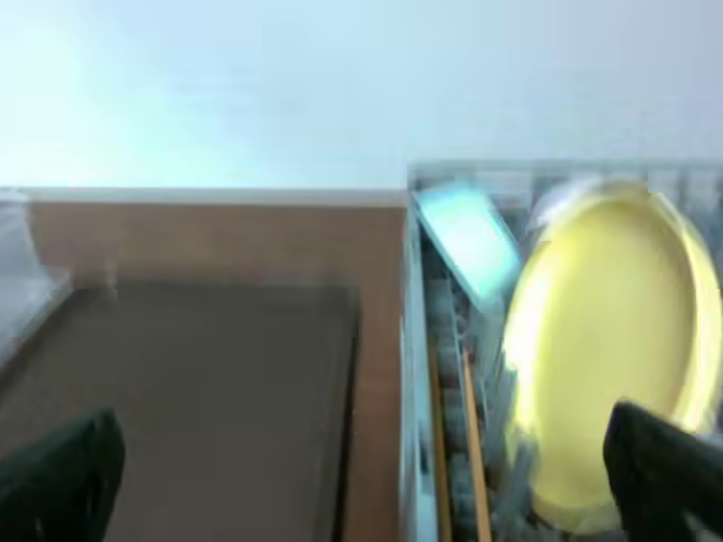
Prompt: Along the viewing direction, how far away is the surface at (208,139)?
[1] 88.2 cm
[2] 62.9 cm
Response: [2] 62.9 cm

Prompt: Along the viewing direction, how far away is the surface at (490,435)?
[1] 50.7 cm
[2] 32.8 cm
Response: [2] 32.8 cm

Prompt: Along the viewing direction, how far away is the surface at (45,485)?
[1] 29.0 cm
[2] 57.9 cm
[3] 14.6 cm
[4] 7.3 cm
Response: [4] 7.3 cm

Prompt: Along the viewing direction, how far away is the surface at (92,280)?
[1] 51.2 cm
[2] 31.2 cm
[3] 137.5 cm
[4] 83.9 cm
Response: [1] 51.2 cm

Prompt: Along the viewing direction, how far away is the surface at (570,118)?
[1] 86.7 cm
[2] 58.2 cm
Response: [2] 58.2 cm

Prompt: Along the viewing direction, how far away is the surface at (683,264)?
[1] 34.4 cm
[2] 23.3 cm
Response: [2] 23.3 cm

